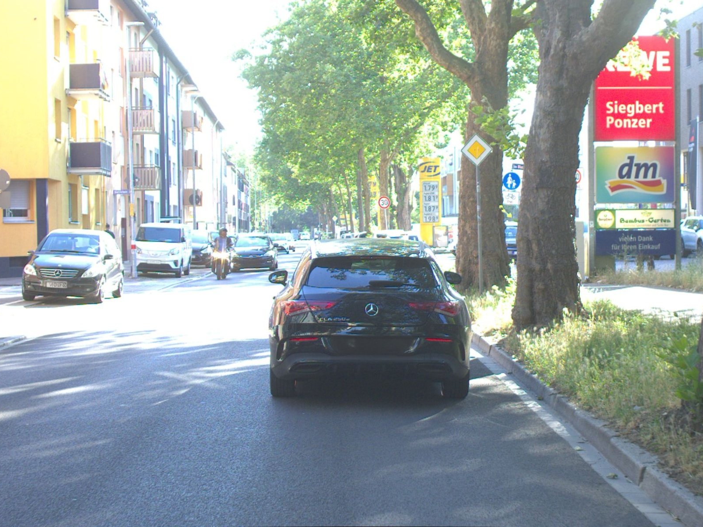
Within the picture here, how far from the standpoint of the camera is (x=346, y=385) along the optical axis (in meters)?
12.9

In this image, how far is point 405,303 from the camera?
12.3 m

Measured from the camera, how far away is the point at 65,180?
173ft

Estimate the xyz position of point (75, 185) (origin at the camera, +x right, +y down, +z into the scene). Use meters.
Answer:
(-9.71, -2.71, 53.05)

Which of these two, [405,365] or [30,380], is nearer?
[405,365]

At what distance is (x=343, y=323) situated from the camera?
40.4 ft

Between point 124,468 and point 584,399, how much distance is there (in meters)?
4.46

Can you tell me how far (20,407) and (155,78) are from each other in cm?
6716

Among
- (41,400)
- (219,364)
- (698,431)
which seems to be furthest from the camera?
(219,364)

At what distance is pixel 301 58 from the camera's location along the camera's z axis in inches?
2632

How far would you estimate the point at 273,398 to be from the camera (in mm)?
13557

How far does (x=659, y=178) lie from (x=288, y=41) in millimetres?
35176

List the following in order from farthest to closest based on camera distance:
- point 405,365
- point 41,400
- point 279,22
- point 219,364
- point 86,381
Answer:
point 279,22
point 219,364
point 86,381
point 41,400
point 405,365

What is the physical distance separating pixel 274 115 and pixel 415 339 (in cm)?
6807

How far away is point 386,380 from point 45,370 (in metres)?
5.70

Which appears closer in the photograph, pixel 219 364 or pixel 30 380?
pixel 30 380

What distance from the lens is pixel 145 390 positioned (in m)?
14.3

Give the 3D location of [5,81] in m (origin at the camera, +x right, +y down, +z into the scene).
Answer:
(-11.56, -6.01, 50.29)

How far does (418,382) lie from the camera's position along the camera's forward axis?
12784mm

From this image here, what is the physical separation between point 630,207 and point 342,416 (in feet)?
84.7

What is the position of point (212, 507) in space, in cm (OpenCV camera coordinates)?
(-76, 132, 824)

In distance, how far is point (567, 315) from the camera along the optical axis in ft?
61.7

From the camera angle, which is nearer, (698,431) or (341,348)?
(698,431)
